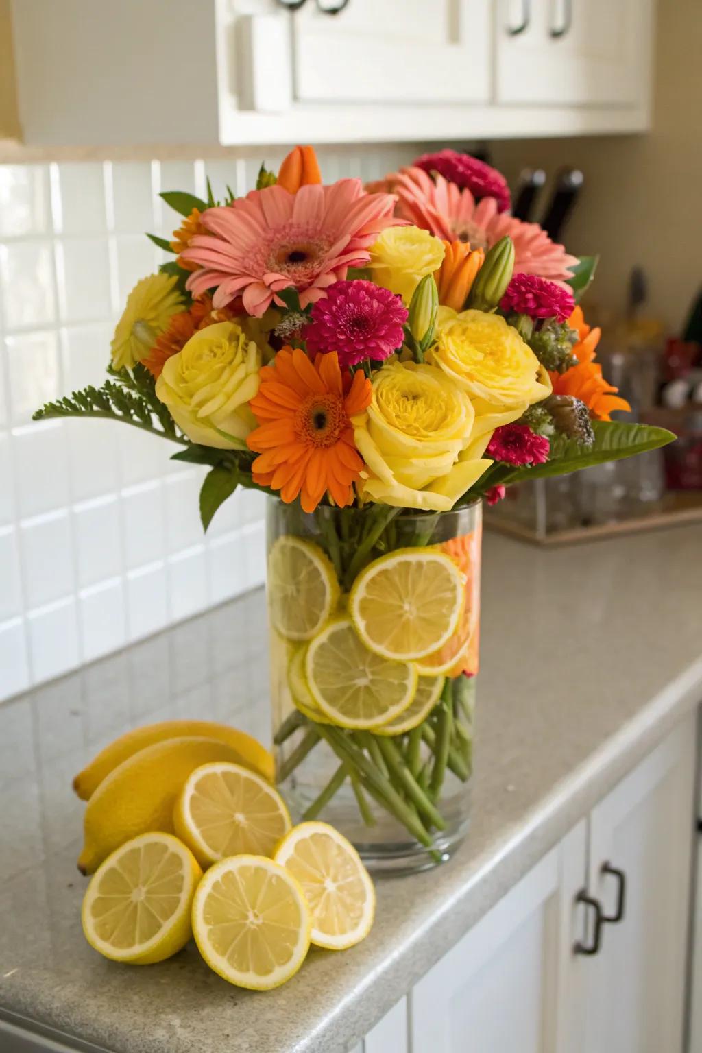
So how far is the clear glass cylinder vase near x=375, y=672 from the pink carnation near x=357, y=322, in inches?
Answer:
8.5 inches
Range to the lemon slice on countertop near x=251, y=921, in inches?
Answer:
39.4 inches
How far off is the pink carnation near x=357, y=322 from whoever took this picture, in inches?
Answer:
37.1 inches
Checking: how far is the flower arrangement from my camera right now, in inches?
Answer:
37.5 inches
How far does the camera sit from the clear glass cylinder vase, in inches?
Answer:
41.1 inches
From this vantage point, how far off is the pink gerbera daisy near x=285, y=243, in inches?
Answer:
39.1 inches
